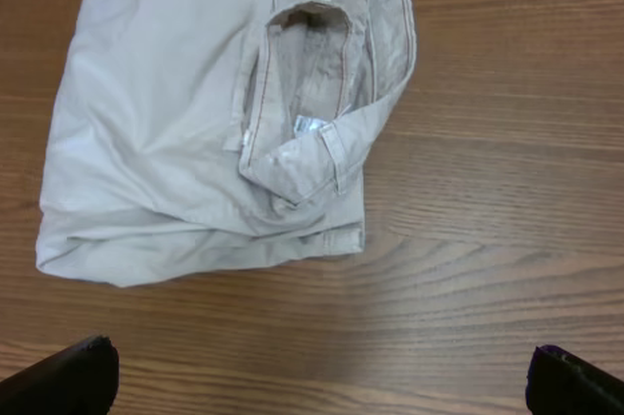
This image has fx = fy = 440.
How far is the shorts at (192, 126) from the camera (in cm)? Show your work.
Real size ≈ 26.2 cm
Endpoints: (51, 126), (382, 126)
Size in the image = 382 - 51 = 331 px
Depth = focal length * real size / size in the image = 440 * 26.2 / 331 = 34.8 cm
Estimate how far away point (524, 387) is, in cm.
34.0
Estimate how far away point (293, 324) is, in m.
0.356
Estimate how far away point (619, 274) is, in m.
0.351
